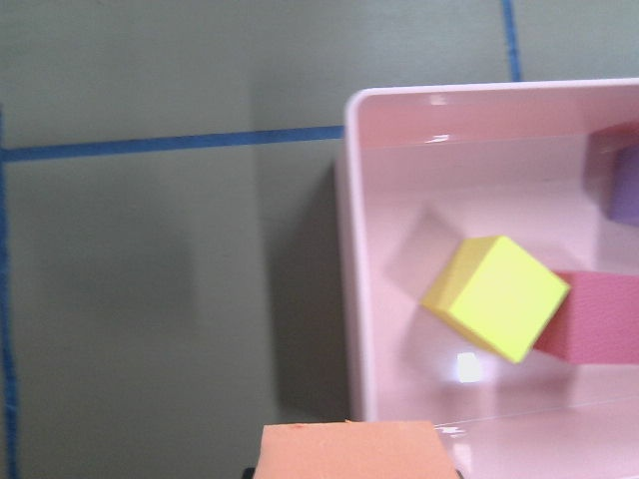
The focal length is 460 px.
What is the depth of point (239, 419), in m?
0.346
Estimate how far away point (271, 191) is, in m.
0.354
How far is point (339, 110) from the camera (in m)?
0.362
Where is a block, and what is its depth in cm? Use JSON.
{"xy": [495, 294], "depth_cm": 30.9}
